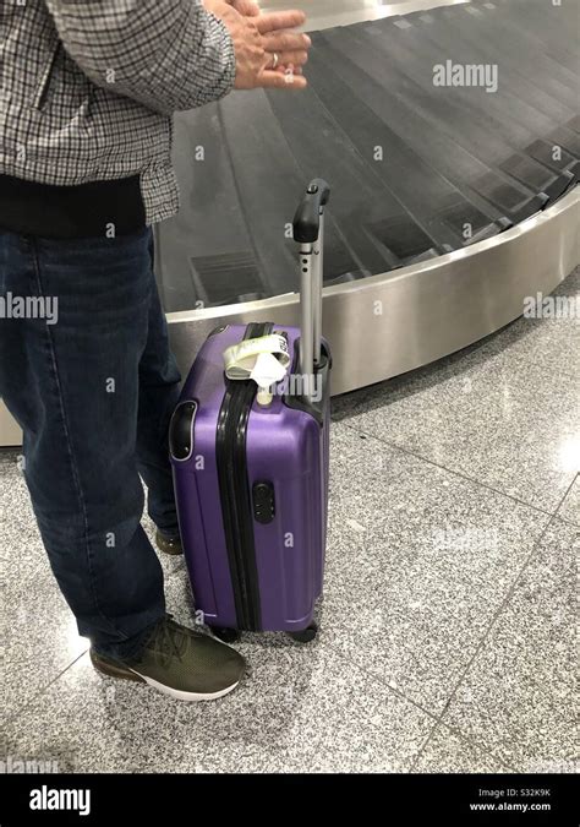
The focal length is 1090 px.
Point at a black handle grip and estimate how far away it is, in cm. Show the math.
Location: (311, 212)
Edges: (301, 243), (321, 178)
Size in the image = sqrt((321 - 301)^2 + (243 - 178)^2) = 68 px
Actual size ≈ 10.4 cm
Distance = focal length * actual size / size in the image = 1090 * 10.4 / 68 = 166.7 cm
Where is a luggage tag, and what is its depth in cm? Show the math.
Location: (258, 363)
Edges: (225, 365), (289, 360)
Size in the image = sqrt((289 - 225)^2 + (365 - 360)^2) = 64 px
Actual size ≈ 11.0 cm
Distance = focal length * actual size / size in the image = 1090 * 11.0 / 64 = 187.3 cm
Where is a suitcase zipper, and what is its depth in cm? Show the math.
Location: (239, 491)
Edges: (241, 626), (249, 325)
Size in the image = sqrt((249 - 241)^2 + (626 - 325)^2) = 301 px
Actual size ≈ 51.9 cm
Distance = focal length * actual size / size in the image = 1090 * 51.9 / 301 = 187.9 cm
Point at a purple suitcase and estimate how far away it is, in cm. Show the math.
Location: (258, 466)
Edges: (233, 638), (317, 179)
Size in the image = sqrt((317 - 233)^2 + (638 - 179)^2) = 467 px
Actual size ≈ 80.7 cm
Distance = focal length * actual size / size in the image = 1090 * 80.7 / 467 = 188.4 cm
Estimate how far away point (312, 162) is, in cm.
251.0
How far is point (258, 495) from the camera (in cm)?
186.0
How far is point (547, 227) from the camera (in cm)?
292.8
